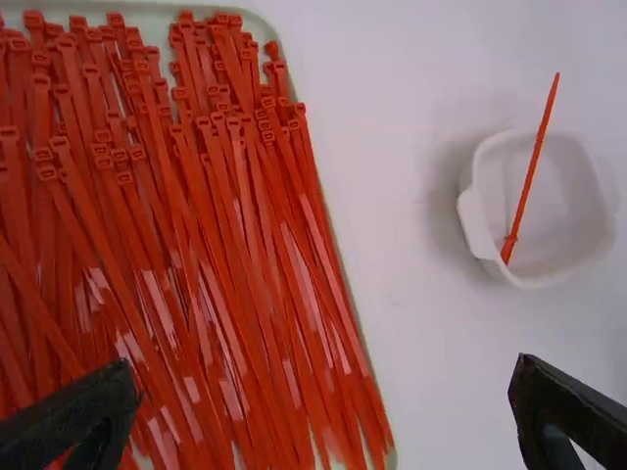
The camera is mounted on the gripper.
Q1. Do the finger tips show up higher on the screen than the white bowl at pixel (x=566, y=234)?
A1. no

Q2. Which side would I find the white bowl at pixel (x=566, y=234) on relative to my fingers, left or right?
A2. right

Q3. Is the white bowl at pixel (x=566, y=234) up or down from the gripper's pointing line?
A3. down

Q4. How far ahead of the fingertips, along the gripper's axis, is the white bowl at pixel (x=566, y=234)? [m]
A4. roughly 0.306 m

